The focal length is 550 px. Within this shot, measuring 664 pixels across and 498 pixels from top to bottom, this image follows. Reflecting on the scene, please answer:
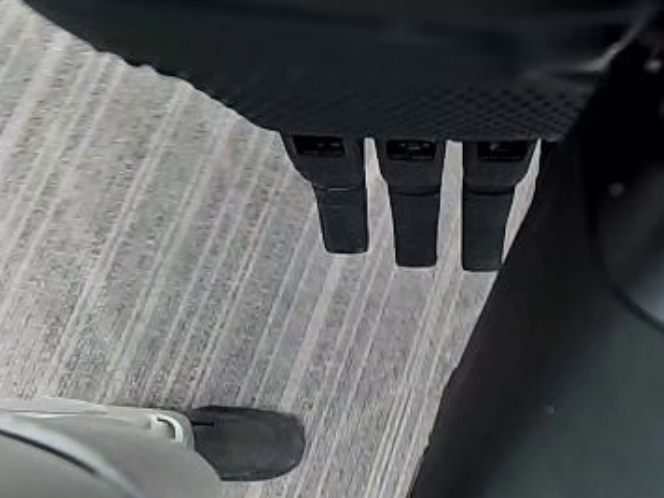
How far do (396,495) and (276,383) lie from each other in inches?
6.84

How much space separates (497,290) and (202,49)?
1.63 inches

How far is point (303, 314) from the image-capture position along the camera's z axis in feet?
1.96

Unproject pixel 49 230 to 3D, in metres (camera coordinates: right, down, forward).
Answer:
(-0.255, -0.014, 0.586)

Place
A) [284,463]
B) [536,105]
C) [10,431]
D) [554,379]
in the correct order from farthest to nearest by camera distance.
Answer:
[284,463], [10,431], [536,105], [554,379]

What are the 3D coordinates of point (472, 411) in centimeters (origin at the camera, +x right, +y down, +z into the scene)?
(1.5, 1.8, 5.8)

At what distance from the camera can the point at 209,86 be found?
7.8 cm

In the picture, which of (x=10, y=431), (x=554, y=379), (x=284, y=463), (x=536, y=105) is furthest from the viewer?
(x=284, y=463)

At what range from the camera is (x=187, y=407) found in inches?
22.26

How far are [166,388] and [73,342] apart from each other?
0.09 meters

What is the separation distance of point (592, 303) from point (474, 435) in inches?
0.84

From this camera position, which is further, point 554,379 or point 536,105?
point 536,105

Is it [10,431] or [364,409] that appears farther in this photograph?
[364,409]

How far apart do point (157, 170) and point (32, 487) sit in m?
0.51

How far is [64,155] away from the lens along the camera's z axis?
23.67 inches

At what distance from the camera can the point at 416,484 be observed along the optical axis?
69 millimetres

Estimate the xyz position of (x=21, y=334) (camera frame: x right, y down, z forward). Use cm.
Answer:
(-27.4, 8.0, 56.3)

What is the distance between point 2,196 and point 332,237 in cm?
51.5

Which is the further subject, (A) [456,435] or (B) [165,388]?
(B) [165,388]

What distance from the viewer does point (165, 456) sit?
20.0 cm

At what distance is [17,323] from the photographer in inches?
22.26

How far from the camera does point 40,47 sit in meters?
0.62

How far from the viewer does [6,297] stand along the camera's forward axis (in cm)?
57.0
